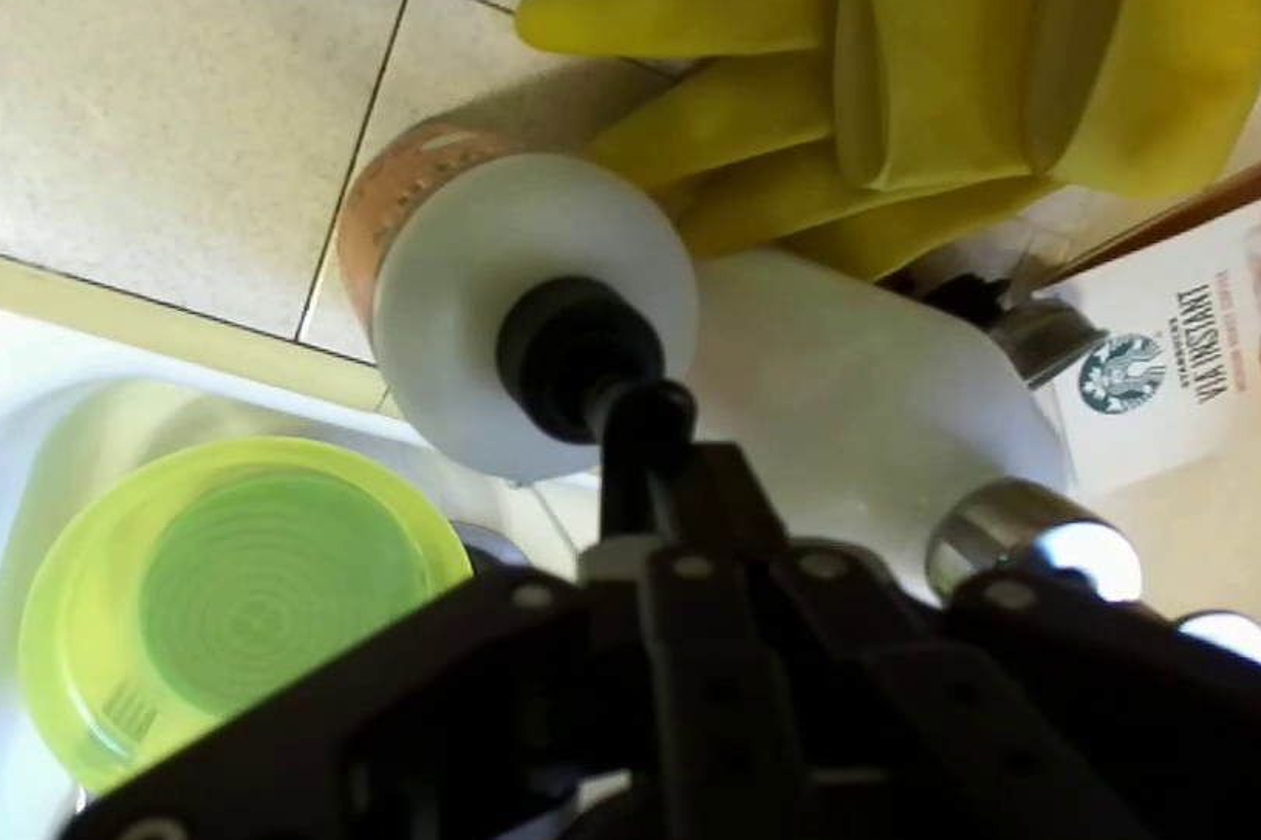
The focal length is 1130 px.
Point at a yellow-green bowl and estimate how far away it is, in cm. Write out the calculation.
Position in the image: (256, 553)
Opposite edges: (23, 690), (390, 471)
Apparent size = √((390 - 23)² + (690 - 471)²) = 427 px
Physical size ≈ 17.0 cm
Depth = focal length · physical size / apparent size = 1130 · 17.0 / 427 = 45.0 cm
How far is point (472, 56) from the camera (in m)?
0.314
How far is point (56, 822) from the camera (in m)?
0.546
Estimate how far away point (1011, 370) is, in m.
0.236
